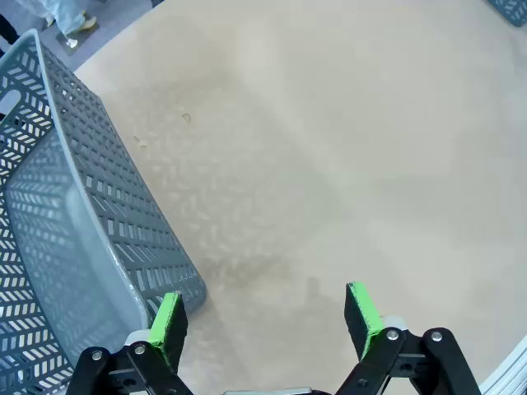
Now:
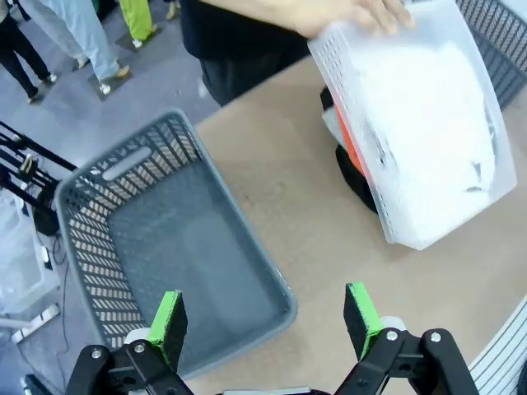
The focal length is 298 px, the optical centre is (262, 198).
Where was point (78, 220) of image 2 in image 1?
out of view
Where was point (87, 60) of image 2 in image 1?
[54, 17]
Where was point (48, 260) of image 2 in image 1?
hidden
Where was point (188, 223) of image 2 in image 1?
[75, 183]
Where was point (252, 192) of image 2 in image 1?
[150, 131]
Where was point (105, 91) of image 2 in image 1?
[73, 46]
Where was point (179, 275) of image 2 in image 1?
[67, 255]
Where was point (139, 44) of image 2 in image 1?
out of view
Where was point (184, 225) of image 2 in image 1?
[71, 187]
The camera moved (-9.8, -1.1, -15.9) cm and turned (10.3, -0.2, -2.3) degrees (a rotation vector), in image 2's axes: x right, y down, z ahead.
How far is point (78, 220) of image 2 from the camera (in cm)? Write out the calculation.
Same point in image 1: out of view, so can't triangulate
Depth ≈ 37.6 cm
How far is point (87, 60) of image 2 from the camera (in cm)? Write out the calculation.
Same point in image 1: (54, 17)
Lens distortion: too large to triangulate
Depth ≈ 200.6 cm
